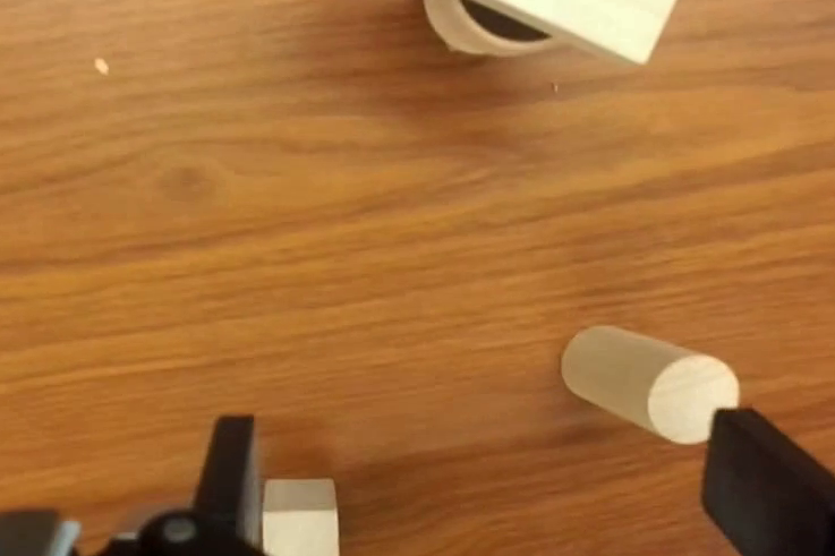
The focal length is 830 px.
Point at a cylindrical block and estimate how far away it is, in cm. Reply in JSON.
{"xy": [628, 376], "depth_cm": 29.4}
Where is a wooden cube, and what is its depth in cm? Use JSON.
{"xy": [300, 529], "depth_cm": 31.5}
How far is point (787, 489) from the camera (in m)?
0.135
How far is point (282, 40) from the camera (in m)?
0.306
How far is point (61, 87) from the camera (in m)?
0.307
